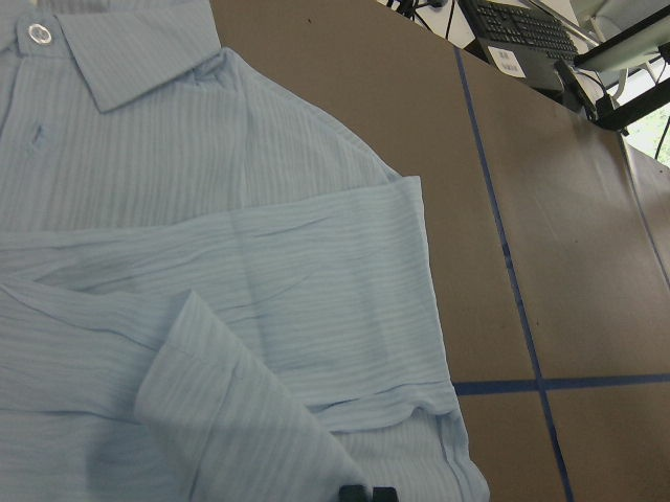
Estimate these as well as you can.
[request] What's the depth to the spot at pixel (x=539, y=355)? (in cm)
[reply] 45
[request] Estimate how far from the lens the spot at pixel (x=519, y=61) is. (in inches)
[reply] 31
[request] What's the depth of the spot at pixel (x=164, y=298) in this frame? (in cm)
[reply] 25
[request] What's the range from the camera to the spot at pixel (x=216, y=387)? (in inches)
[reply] 8
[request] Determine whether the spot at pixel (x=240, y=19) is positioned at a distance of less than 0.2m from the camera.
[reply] no
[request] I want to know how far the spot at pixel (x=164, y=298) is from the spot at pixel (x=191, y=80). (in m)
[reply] 0.16
